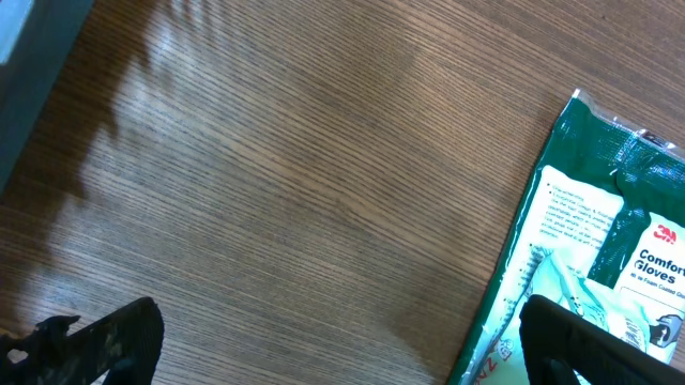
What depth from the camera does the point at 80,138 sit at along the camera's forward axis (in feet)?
0.556

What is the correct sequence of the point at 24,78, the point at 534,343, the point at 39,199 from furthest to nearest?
the point at 39,199, the point at 24,78, the point at 534,343

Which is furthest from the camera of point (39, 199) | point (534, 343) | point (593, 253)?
point (593, 253)

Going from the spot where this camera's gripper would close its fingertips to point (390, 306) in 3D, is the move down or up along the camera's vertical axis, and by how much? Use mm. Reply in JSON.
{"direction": "down", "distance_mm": 30}

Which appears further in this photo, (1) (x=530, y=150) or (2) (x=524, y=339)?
(1) (x=530, y=150)

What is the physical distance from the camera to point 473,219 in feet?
0.661

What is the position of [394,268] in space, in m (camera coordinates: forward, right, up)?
(0.196, 0.029, -0.043)

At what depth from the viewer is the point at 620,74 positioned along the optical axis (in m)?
0.213

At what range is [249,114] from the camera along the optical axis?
0.181 metres

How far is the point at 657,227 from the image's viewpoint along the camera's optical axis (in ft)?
0.663

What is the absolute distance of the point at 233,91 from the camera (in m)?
0.179

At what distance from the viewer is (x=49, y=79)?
0.533ft

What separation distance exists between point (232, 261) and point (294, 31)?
0.125 m

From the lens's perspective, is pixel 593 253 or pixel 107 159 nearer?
pixel 107 159

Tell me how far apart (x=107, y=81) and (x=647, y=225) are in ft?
1.001

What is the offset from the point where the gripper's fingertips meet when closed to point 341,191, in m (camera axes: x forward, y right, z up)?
(0.094, 0.000, 0.035)

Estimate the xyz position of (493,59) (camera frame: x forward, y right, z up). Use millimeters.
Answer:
(199, 87, 78)

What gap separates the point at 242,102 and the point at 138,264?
9.9 cm

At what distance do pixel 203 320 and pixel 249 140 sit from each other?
0.321ft

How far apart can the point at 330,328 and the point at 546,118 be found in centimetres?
17.6

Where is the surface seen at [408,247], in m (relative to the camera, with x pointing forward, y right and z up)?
(0.197, 0.037, -0.031)

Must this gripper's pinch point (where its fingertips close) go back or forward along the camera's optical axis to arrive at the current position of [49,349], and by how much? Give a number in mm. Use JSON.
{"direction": "back", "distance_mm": 29}

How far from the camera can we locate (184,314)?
0.594 ft

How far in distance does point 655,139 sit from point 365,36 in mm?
187

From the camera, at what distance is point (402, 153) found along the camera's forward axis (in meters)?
0.193

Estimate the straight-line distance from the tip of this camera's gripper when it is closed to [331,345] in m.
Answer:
0.111

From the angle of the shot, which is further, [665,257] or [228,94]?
[665,257]
